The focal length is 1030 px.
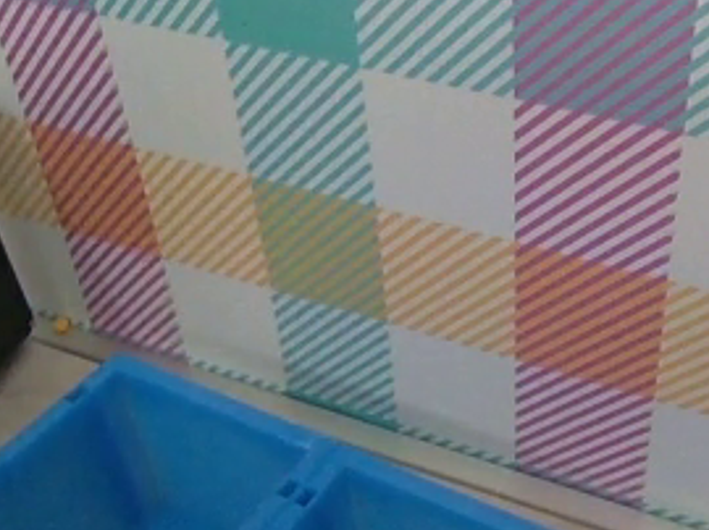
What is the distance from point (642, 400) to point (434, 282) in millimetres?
140

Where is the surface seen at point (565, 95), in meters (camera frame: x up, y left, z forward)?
(0.082, -0.103, 0.494)

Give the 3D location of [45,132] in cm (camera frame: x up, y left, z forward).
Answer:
(8.6, 19.8, 72.0)

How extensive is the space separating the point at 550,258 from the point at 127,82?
0.912 ft

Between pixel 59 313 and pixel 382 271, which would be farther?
pixel 59 313

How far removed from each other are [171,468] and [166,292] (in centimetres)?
16.8

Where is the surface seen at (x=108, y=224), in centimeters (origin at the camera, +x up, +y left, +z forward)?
(2.7, 16.4, 74.5)

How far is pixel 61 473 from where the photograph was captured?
1.902 ft

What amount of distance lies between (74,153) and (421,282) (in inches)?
10.06

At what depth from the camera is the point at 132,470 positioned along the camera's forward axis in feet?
2.04

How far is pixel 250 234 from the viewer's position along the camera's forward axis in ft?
2.21

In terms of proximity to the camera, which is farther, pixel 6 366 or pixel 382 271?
pixel 6 366

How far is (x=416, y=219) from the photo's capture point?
1.942 ft

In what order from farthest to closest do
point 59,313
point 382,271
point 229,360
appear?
point 59,313 → point 229,360 → point 382,271

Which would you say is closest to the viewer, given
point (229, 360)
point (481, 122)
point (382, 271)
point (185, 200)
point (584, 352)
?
point (481, 122)

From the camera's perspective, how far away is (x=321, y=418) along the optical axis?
0.73 m

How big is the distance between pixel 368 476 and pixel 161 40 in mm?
278

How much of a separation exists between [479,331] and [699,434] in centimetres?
14.4

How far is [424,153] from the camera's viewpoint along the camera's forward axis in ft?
1.84

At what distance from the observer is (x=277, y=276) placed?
0.68 metres

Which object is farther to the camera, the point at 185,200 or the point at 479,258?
the point at 185,200

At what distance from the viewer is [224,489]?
1.984ft

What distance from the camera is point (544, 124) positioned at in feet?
1.67
